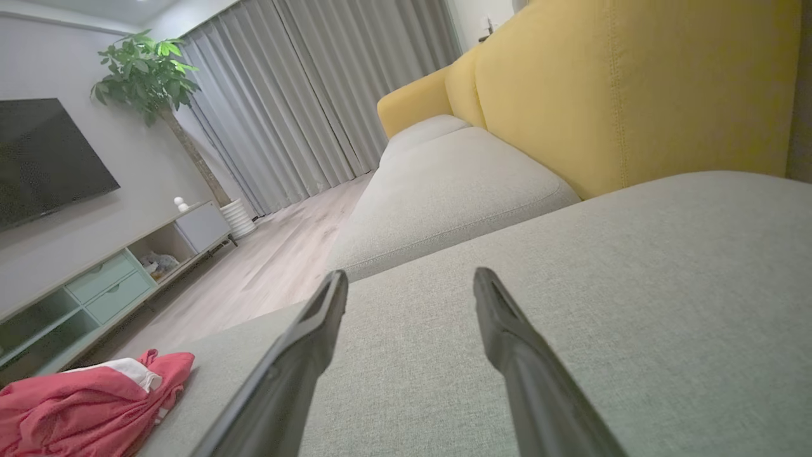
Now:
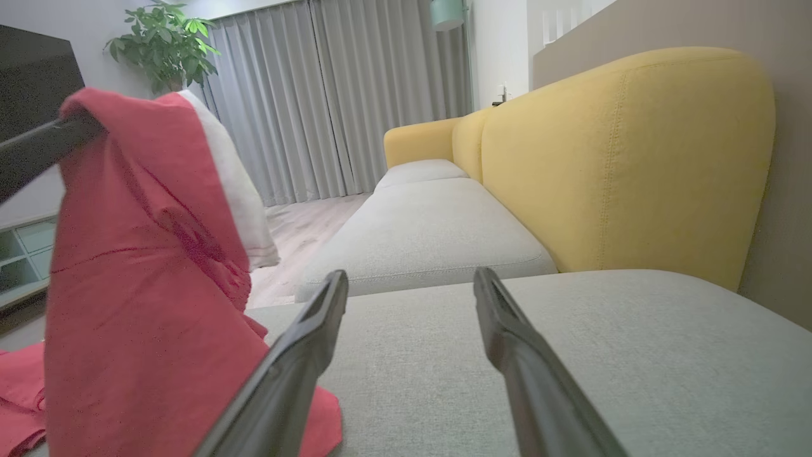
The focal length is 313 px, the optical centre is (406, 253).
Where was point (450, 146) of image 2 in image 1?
[445, 98]
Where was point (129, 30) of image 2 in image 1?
[108, 71]
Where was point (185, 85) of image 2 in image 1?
[174, 110]
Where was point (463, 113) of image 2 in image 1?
[452, 60]
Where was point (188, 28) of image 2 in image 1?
[160, 52]
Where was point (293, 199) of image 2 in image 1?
[306, 194]
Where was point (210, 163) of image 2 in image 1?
moved
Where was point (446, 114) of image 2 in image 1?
[436, 67]
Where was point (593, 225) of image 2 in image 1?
[609, 141]
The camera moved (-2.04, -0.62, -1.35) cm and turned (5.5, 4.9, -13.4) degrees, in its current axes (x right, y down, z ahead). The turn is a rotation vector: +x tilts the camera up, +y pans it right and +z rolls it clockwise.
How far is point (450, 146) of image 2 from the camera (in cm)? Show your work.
In image 1: (445, 98)
Lens distortion: small
With the camera's turn undone = (445, 98) rotated by (-5.5, -4.9, 13.4) degrees = (447, 144)
Parallax in x = 447 - 450 = -3 px, too small to triangulate
Depth by eye ≈ 271.0 cm
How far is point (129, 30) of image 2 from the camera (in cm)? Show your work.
In image 1: (108, 71)
Lens distortion: too large to triangulate
Depth by eye ≈ 249.6 cm
